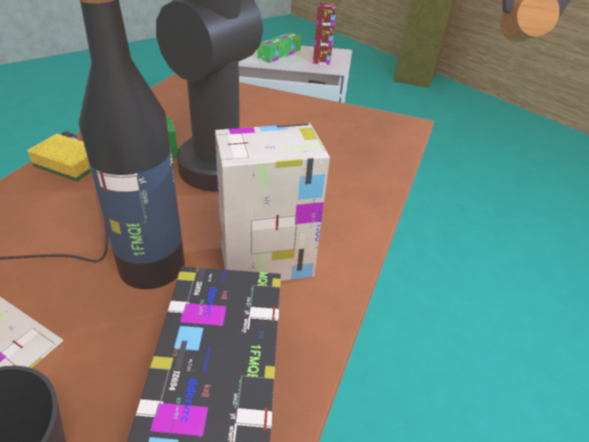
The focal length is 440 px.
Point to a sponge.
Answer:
(61,157)

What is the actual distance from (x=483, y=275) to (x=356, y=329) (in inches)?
50.84

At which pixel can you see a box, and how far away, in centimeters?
[271, 198], 42.2 centimeters

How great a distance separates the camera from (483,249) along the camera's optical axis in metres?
1.71

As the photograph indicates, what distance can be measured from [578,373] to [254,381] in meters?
1.33

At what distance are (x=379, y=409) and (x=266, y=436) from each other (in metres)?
0.98

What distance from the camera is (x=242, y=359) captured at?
347 millimetres

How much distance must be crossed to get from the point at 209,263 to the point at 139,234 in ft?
0.35

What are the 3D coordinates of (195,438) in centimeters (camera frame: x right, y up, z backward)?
(-6.8, -14.7, -29.7)

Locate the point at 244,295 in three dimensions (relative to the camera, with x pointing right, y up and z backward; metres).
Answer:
(-0.045, -0.067, -0.397)

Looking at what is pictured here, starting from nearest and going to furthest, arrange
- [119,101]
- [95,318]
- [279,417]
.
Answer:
1. [119,101]
2. [279,417]
3. [95,318]

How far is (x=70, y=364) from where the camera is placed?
15.68 inches

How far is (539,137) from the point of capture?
2424mm

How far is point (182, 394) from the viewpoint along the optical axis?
321 mm

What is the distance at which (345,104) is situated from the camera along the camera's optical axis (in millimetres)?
862

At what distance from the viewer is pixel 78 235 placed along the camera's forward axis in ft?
1.75

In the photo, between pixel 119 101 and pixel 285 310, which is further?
pixel 285 310

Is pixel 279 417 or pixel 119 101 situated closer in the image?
pixel 119 101

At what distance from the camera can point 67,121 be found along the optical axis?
2.30 metres
